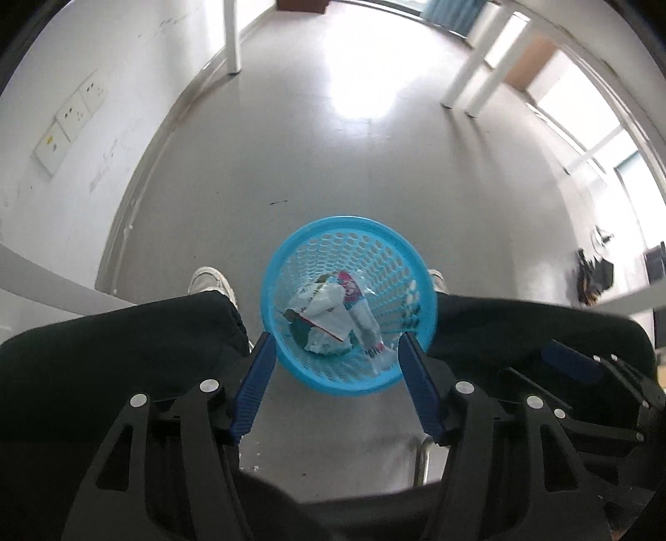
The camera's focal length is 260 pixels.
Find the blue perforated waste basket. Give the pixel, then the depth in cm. (291, 249), 38.2 cm
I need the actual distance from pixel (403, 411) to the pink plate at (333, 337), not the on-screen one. not in this picture
